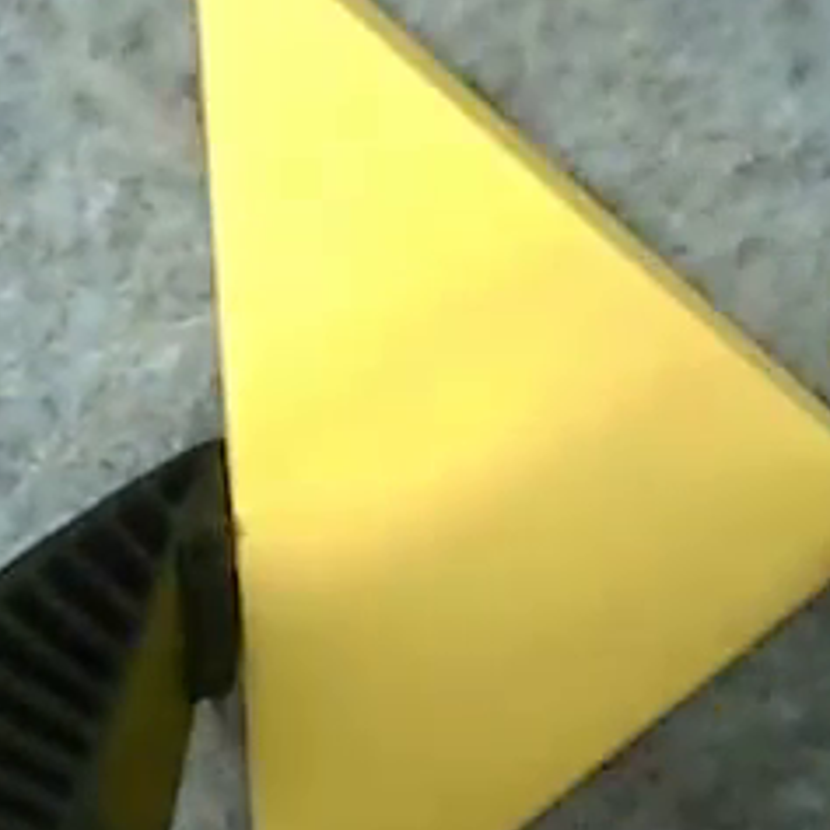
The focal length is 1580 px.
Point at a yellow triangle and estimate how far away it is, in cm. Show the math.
Position in the image: (527, 492)
Edges: (230, 438), (810, 399)
Size in pixels = √((810 - 230)² + (438 - 399)²) = 581 px
True size ≈ 4.1 cm
Distance from the camera = focal length · true size / size in pixels = 1580 · 4.1 / 581 = 11.1 cm
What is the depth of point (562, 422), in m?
0.11
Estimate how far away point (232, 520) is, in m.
0.12
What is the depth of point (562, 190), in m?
0.10
